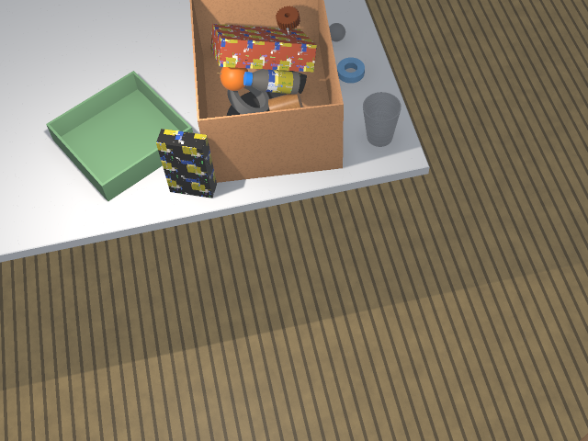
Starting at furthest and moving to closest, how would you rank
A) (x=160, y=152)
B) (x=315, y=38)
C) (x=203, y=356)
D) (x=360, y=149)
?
(x=203, y=356), (x=315, y=38), (x=360, y=149), (x=160, y=152)

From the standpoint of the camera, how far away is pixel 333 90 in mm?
1865

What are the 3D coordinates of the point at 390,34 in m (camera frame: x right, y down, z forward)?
(0.344, -0.666, 3.029)

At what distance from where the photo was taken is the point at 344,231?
2587 mm

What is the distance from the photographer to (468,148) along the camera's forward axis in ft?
8.98

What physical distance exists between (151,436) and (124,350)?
0.888 ft

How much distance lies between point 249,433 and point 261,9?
1.10 m

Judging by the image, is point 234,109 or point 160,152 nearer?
point 160,152

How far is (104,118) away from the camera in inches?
79.47

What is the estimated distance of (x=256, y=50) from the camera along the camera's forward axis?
72.41 inches

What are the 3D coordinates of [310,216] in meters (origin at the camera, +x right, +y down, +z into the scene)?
(0.050, -0.013, 2.621)

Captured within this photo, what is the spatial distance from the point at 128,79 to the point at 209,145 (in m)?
0.36

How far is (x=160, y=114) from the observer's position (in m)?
2.02

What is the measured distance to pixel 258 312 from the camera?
244.8cm

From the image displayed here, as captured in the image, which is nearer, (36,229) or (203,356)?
(36,229)

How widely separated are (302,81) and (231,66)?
22.3 centimetres

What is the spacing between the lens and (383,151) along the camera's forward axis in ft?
6.35
